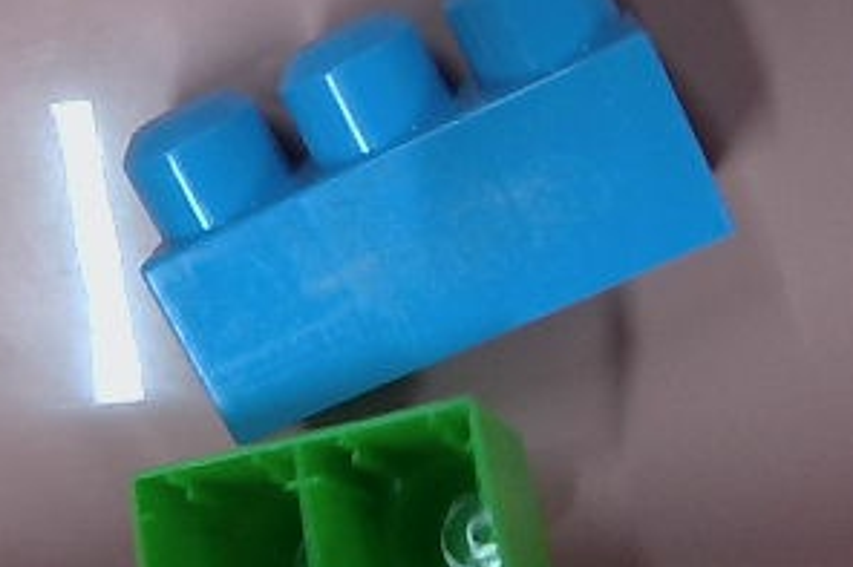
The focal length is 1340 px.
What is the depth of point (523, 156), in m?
0.23
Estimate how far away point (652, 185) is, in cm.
22.4
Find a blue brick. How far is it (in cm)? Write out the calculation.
Location: (442, 220)
Opposite edges: (158, 297), (662, 70)
Span in pixels = sqrt((662 - 158)^2 + (297 - 70)^2) = 553 px
Real span ≈ 9.5 cm
Distance = focal length * real span / span in pixels = 1340 * 9.5 / 553 = 23.0 cm
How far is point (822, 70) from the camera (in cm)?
25.0
